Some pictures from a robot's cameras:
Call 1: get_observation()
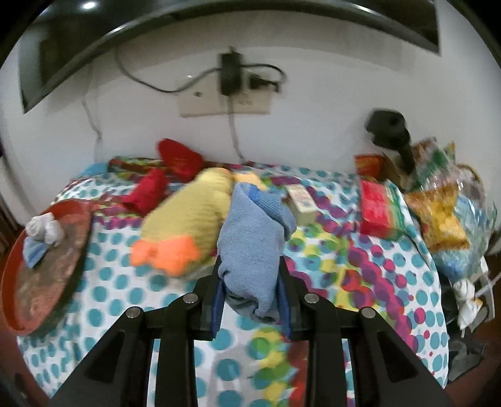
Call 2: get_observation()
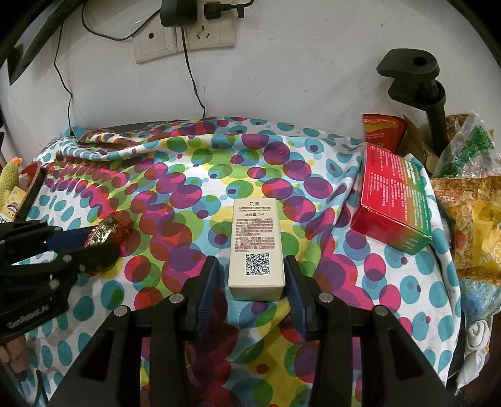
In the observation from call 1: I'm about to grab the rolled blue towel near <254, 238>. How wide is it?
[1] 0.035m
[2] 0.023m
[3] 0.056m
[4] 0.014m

1

